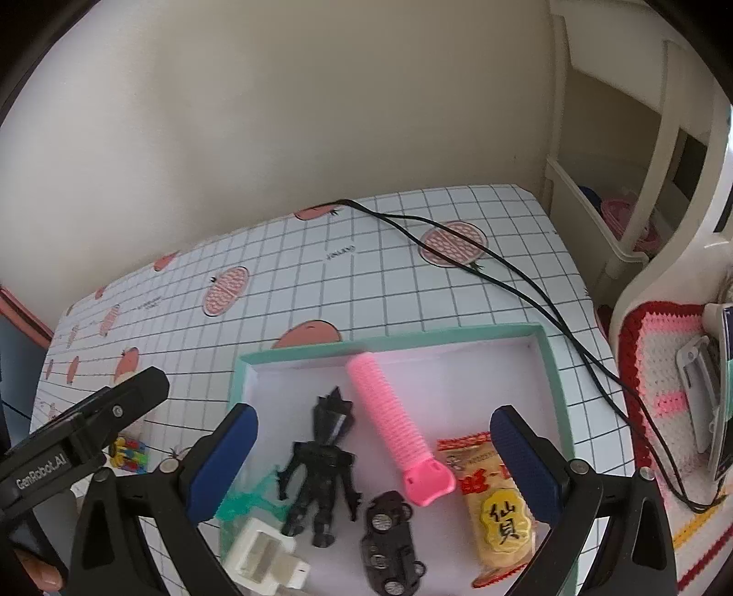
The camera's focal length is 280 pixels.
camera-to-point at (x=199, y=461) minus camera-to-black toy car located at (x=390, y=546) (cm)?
about -5.8 cm
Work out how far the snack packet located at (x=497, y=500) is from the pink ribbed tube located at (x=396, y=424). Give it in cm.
about 7.6 cm
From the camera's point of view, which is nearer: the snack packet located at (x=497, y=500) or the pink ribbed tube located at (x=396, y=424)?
the snack packet
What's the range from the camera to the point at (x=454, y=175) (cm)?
about 36.2 cm
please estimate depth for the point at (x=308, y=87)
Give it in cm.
about 25.5 cm
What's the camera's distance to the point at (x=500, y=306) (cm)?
about 21.3 cm
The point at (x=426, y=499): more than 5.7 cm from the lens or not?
yes
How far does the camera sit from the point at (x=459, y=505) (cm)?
about 14.3 cm
